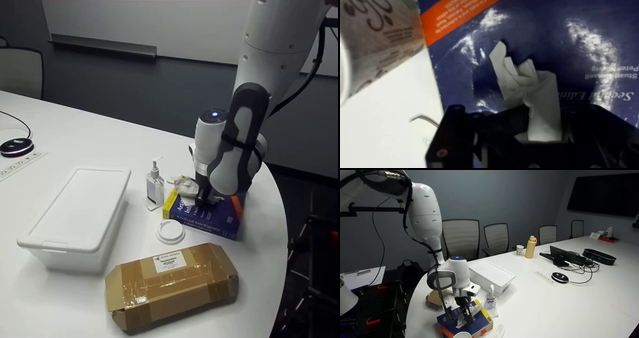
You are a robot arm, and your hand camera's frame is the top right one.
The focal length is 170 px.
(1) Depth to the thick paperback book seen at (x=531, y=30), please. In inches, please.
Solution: I'd estimate 5in.
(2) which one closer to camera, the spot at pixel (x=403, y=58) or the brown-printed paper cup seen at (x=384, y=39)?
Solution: That would be the brown-printed paper cup seen at (x=384, y=39).
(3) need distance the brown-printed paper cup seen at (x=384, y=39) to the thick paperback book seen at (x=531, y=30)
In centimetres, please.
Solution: ~11cm
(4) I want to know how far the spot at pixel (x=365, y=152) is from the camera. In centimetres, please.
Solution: About 31cm.
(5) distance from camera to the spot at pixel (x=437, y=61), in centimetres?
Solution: Close to 16cm.
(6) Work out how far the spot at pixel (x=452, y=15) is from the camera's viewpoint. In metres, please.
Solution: 0.14m.
